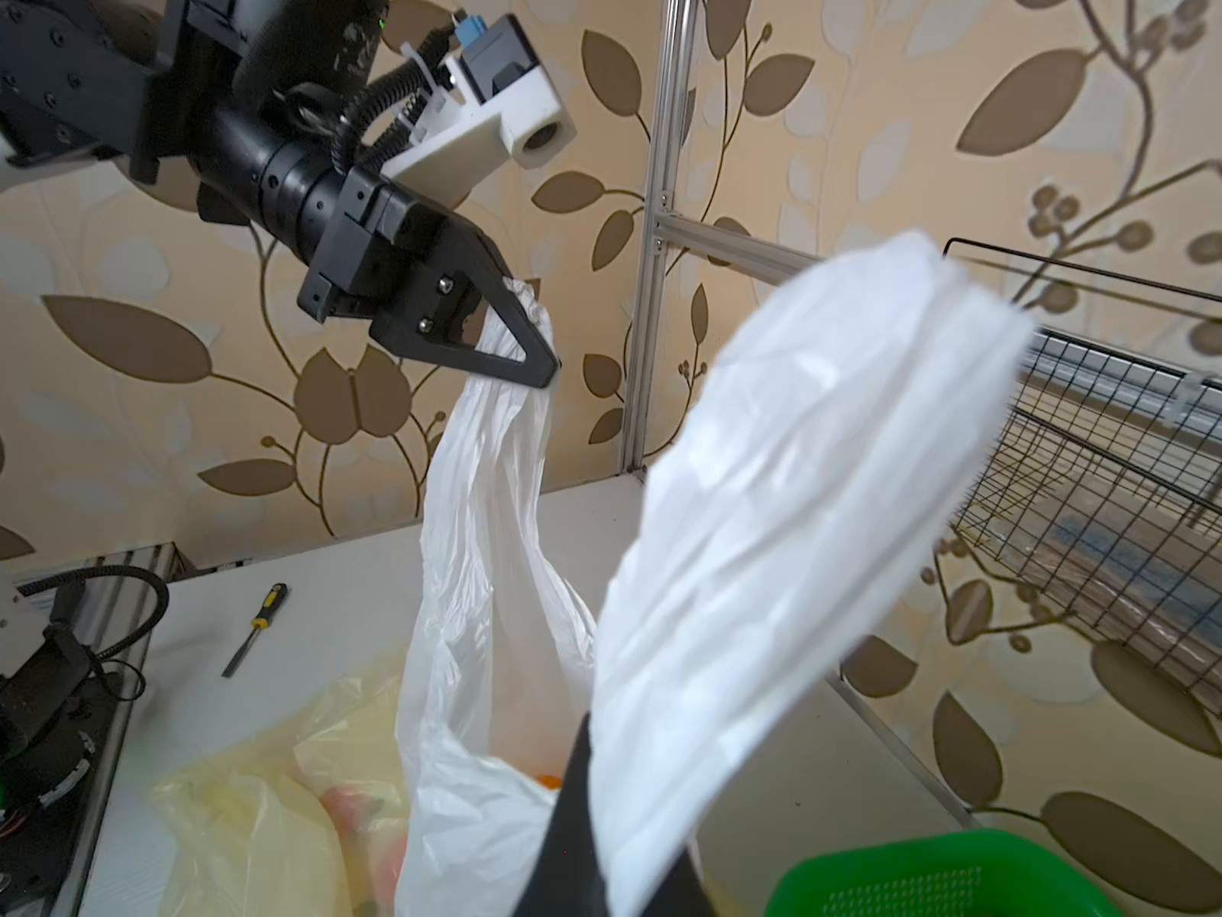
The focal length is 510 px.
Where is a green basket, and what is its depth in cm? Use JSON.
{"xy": [967, 873], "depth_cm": 39.3}
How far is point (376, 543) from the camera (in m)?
0.768
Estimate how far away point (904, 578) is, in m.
0.065
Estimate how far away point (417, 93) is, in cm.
24.2
